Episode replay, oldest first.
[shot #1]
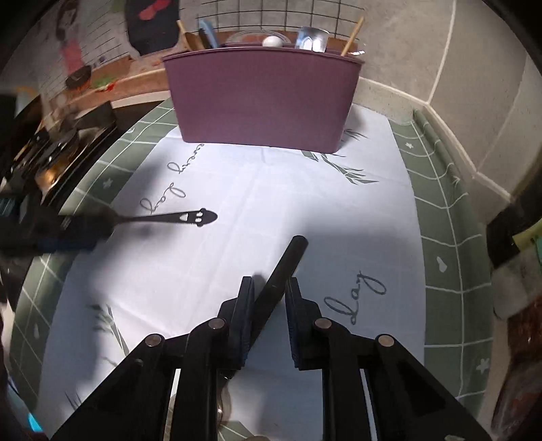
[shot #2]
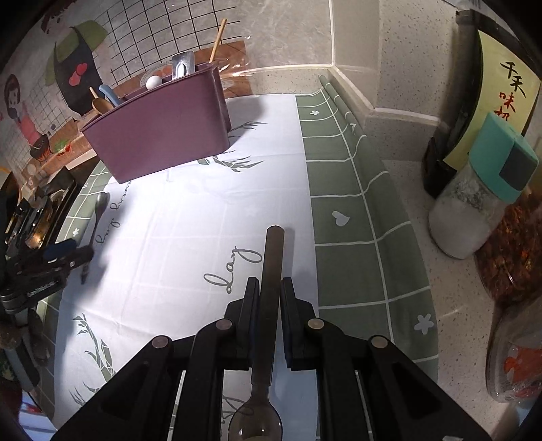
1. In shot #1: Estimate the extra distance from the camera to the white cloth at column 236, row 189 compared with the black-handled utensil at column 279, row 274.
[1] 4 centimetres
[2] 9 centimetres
[1] 4 centimetres
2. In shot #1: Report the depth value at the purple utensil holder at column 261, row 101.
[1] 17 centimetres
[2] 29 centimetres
[1] 17 centimetres
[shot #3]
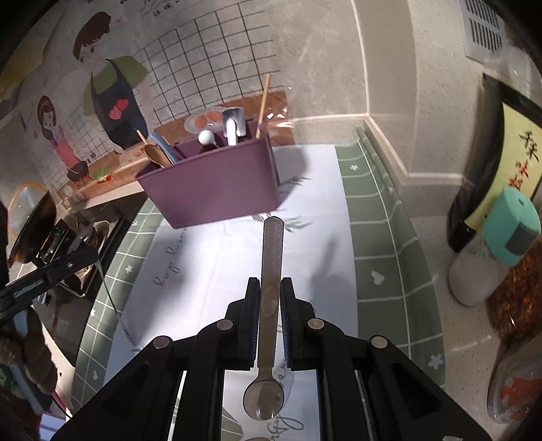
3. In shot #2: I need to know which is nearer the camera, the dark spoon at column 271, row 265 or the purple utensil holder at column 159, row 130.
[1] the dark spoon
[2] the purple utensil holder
[1] the dark spoon
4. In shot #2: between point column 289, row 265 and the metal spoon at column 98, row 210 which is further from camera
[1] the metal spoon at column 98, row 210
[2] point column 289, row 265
[1] the metal spoon at column 98, row 210
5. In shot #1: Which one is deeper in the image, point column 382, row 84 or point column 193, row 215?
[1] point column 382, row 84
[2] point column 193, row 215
[1] point column 382, row 84
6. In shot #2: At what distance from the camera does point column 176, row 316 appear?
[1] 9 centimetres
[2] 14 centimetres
[2] 14 centimetres
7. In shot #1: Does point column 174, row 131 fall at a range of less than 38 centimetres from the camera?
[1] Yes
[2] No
[1] Yes
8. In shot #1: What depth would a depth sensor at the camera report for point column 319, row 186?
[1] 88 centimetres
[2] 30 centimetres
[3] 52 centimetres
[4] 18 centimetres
[4] 18 centimetres
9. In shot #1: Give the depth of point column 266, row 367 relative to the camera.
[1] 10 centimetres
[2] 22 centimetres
[1] 10 centimetres
